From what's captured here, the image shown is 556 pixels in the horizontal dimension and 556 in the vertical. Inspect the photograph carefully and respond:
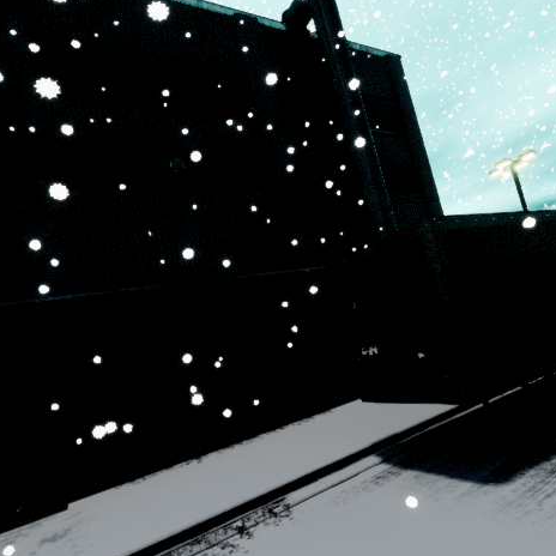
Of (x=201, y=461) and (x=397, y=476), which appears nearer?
(x=397, y=476)

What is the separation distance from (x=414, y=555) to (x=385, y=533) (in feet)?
2.05

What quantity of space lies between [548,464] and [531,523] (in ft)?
5.85

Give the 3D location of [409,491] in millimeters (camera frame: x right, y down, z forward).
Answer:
(2028, 3316, 5597)

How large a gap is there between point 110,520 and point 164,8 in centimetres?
769

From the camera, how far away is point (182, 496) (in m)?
7.03

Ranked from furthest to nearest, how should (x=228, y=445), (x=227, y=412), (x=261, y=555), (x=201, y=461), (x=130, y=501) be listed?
(x=228, y=445), (x=201, y=461), (x=227, y=412), (x=130, y=501), (x=261, y=555)

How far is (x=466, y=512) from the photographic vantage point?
4.65m

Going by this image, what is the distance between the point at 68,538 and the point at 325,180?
45.1 feet

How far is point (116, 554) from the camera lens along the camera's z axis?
5.04 m

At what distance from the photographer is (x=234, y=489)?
675 centimetres

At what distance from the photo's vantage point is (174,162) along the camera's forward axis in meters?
12.4

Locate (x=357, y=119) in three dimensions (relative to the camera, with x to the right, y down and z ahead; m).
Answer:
(2.89, -5.66, 14.69)

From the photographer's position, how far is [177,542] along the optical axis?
5388 mm

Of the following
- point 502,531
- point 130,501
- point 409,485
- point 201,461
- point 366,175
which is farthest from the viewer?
point 366,175

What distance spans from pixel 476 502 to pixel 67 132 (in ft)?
26.7

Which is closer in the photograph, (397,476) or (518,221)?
(397,476)

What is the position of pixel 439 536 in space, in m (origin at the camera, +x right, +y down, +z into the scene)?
(1.91, 3.07, 4.24)

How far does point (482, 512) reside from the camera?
180 inches

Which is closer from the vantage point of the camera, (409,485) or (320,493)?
(409,485)

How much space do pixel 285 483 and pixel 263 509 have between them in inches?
25.7

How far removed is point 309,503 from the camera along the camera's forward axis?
600 centimetres

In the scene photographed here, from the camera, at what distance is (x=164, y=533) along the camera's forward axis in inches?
211
